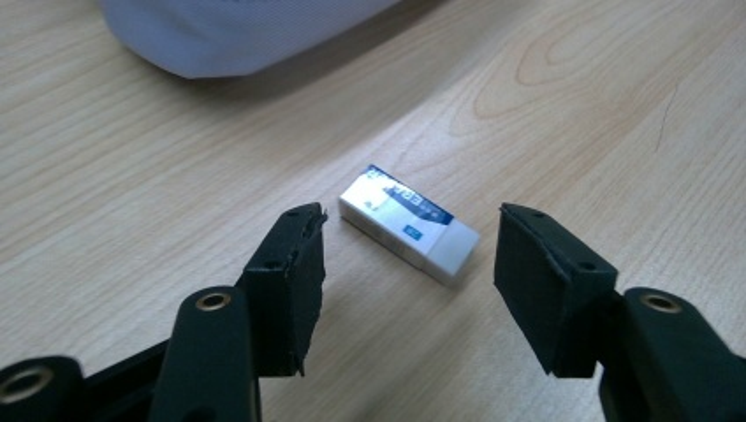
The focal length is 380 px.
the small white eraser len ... 4.2 centimetres
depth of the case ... 11.6 centimetres
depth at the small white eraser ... 11.7 centimetres
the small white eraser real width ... 1.9 centimetres
